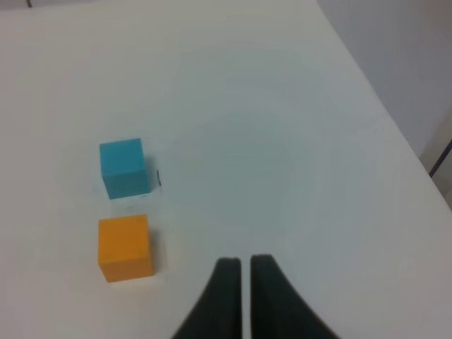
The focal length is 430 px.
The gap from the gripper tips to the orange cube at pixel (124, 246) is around 9.9 inches.
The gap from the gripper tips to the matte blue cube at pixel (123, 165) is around 11.9 inches.
